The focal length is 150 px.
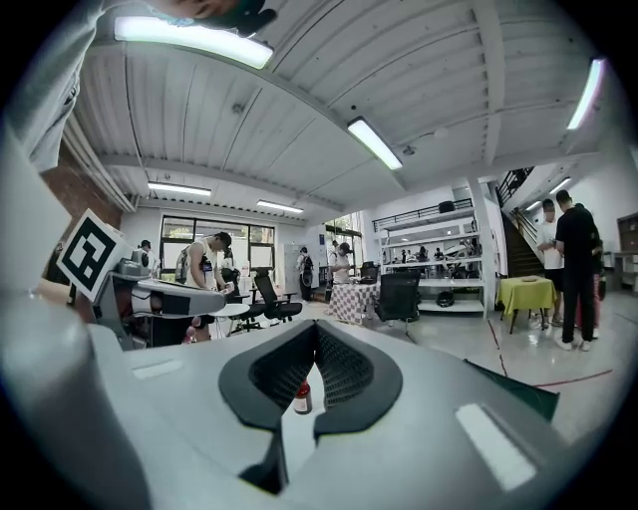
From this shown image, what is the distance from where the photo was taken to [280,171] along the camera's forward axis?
2.700 metres

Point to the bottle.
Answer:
(301, 398)

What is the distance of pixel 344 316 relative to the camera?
7.234ft

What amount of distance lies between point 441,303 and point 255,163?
4246 mm

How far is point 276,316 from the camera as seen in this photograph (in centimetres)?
217.4

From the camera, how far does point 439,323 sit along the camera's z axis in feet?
6.374

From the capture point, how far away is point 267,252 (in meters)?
5.147

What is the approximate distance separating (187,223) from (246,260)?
6.958ft

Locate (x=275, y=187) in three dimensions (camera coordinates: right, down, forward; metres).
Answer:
(-0.926, -1.342, 3.148)

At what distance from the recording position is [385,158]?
6.094 feet

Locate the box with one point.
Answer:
[513,390]

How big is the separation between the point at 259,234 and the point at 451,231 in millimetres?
8761

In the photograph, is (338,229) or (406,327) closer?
(406,327)

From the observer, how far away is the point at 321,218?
519.8 cm

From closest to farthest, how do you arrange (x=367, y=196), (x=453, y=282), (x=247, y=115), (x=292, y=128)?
(x=247, y=115)
(x=292, y=128)
(x=453, y=282)
(x=367, y=196)

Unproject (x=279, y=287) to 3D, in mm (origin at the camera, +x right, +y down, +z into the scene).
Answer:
(-1278, 1332, 4916)

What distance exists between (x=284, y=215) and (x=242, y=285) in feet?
8.899

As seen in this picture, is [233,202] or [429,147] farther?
[233,202]

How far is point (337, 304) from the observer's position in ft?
7.817
